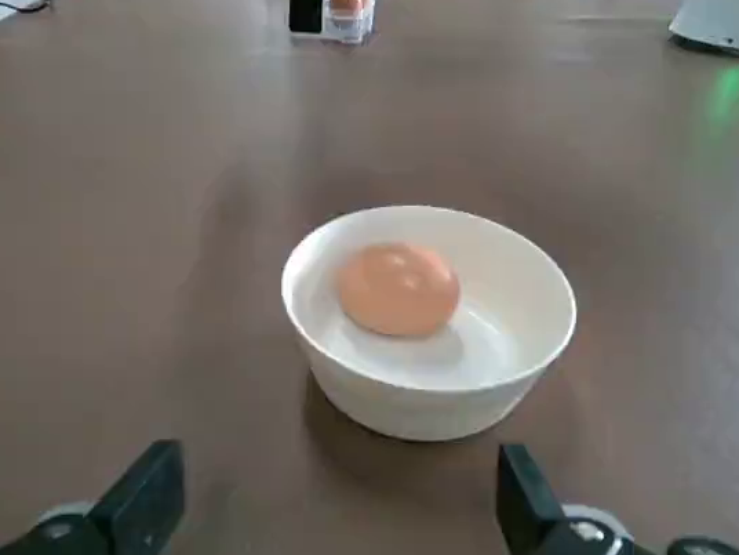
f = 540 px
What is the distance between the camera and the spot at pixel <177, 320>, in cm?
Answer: 26.7
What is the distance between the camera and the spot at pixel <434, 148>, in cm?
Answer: 44.0
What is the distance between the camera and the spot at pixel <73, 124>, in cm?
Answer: 45.0
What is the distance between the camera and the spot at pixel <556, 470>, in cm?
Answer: 20.9
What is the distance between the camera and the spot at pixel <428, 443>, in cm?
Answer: 21.6
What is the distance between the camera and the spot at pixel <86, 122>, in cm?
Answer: 45.6
